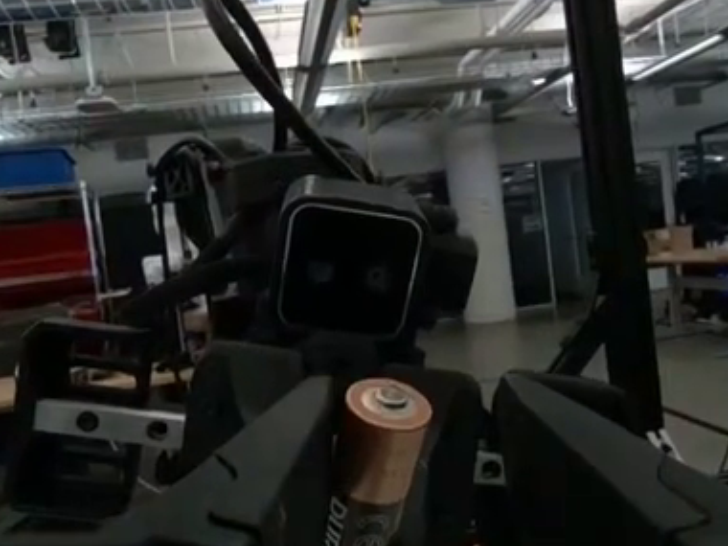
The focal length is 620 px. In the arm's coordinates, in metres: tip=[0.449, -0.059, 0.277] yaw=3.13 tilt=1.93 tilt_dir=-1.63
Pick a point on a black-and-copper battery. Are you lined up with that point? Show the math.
Black-and-copper battery: pixel (386, 416)
Spot straight below the gripper: (412, 403)
Offset right in the picture ≈ -0.006 m
Offset up in the picture ≈ -0.012 m
Picture right, in the arm's axes = (cos(yaw), sin(yaw)) = (cos(3.13), sin(3.13)) = (-1.000, 0.012)
Picture up, in the arm's axes = (-sin(yaw), cos(yaw)) = (-0.012, -1.000)
Move = offset right × picture right + offset up × picture up = -0.006 × (-1.000, 0.012) + (-0.012) × (-0.012, -1.000) = (0.006, 0.012) m
New position = tip + move = (0.449, -0.059) + (0.006, 0.012) = (0.455, -0.047) m
Distance to move = √(0.006² + 0.012²) = 0.013 m
Lined up (within 0.02 m)? 0.013 < 0.02, so yes
